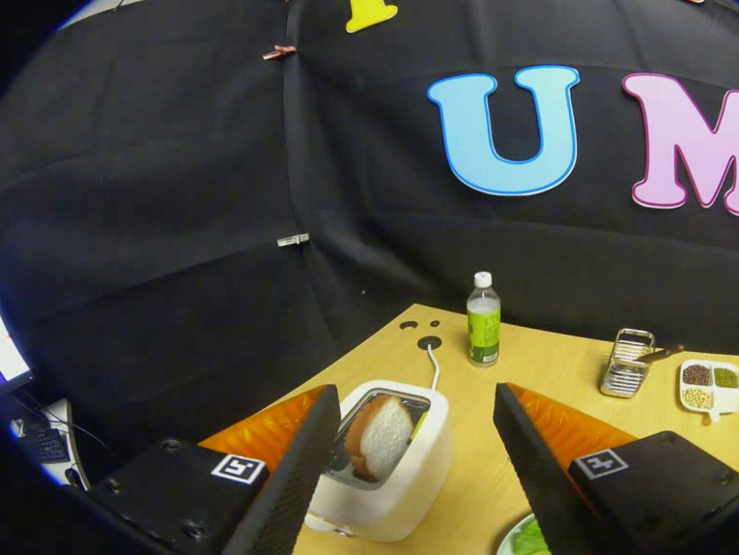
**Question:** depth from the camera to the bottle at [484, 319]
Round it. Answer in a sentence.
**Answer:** From the lens, the bottle at [484, 319] is about 0.52 m away.

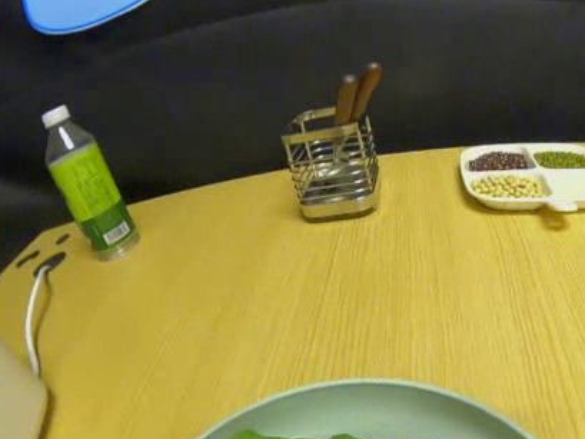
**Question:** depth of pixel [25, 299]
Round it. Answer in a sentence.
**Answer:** From the lens, pixel [25, 299] is about 0.53 m away.

